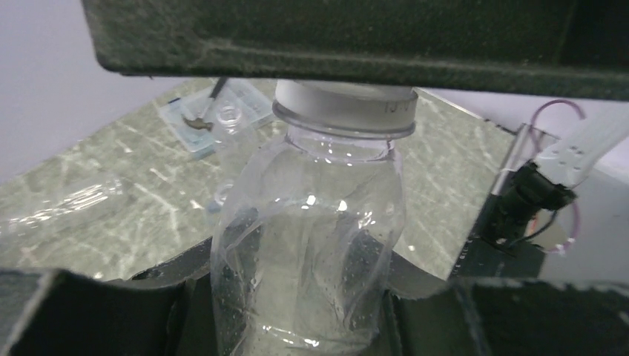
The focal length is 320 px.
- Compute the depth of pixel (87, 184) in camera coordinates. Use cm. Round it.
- Roughly 57 cm.
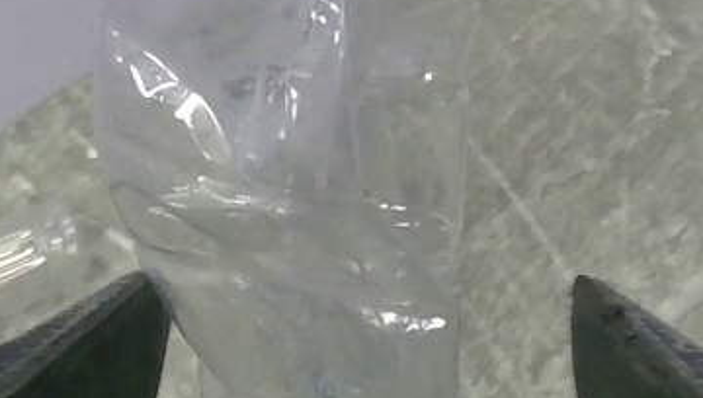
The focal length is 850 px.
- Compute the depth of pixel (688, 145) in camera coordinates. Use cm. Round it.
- Roughly 66 cm.
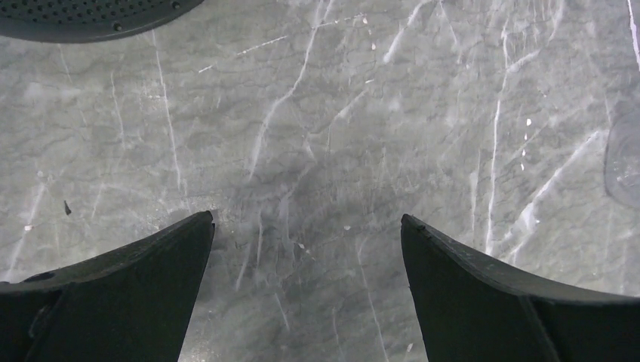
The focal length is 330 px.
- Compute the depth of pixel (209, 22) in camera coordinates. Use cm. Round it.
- Roughly 17 cm.
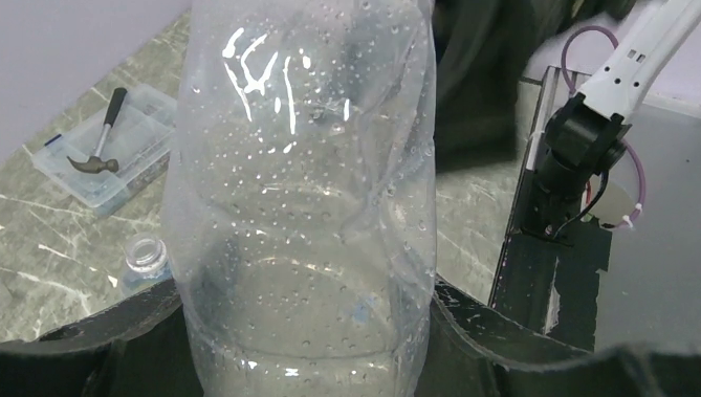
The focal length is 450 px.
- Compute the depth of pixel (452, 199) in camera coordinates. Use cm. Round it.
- Roughly 63 cm.
